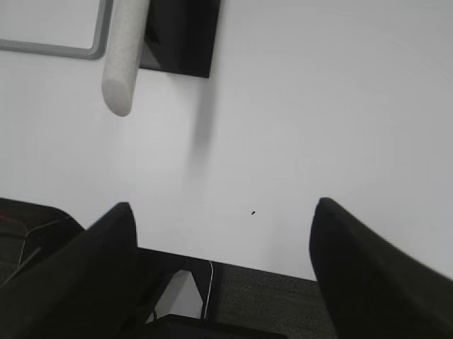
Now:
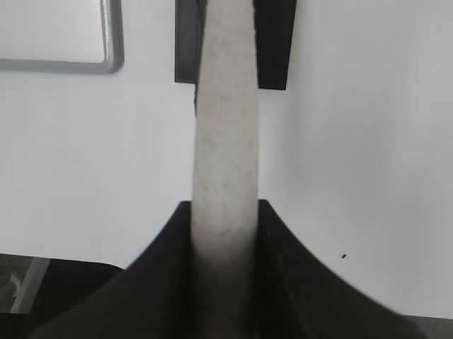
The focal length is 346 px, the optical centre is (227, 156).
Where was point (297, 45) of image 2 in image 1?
[218, 48]
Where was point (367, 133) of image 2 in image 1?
[265, 110]
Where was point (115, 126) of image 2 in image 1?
[89, 93]
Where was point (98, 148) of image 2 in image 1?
[73, 108]
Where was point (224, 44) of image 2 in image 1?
out of view
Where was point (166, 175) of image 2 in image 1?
[119, 132]
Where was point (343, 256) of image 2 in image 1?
[253, 213]
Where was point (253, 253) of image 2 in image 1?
on the gripper
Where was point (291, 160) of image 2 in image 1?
[213, 127]
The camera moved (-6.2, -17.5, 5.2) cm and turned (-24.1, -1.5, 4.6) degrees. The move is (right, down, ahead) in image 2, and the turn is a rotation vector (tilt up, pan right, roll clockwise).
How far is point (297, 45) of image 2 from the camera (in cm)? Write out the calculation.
In image 1: (218, 48)
Lens distortion: small
With the camera's turn undone = (218, 48) rotated by (24.1, 1.5, -4.6) degrees = (208, -148)
Shift in y = -148 − 45 = -193 px
Pixels from centre = -148 − 156 = -304 px
Depth = (focal length × move down − pixels from centre × move ahead) / shift = (346 × (-17.5) − (-304) × 5.2) / (-193) = (-6055 − (-1580.8)) / (-193) = -4474.2 / (-193) = 23.2 cm
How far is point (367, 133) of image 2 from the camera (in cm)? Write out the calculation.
In image 1: (265, 110)
Lens distortion: small
With the camera's turn undone = (265, 110) rotated by (24.1, 1.5, -4.6) degrees = (270, -62)
Shift in y = -62 − 133 = -195 px
Pixels from centre = -62 − 156 = -218 px
Depth = (focal length × move down − pixels from centre × move ahead) / shift = (346 × (-17.5) − (-218) × 5.2) / (-195) = (-6055 − (-1133.6)) / (-195) = -4921.4 / (-195) = 25.2 cm
